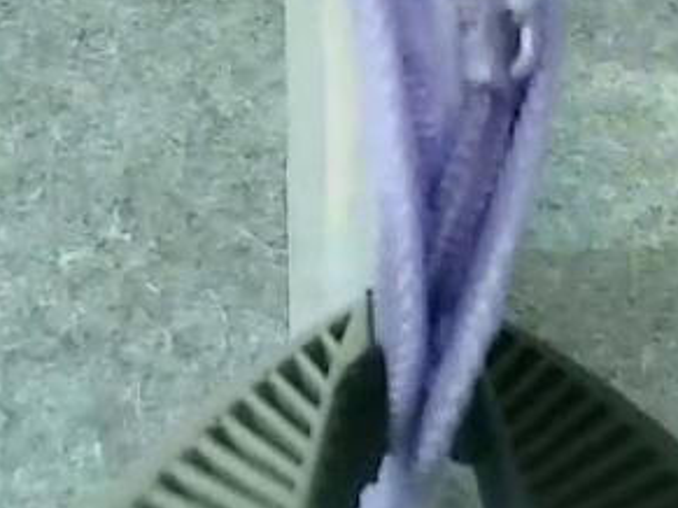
- true distance the point at (152, 397) to the slider at (490, 33): 8.2 in
- the slider at (490, 33) z distance from camera: 4.9 in
- the point at (294, 213) depth (from camera): 12.8 in
- range to the point at (152, 397): 12.2 in
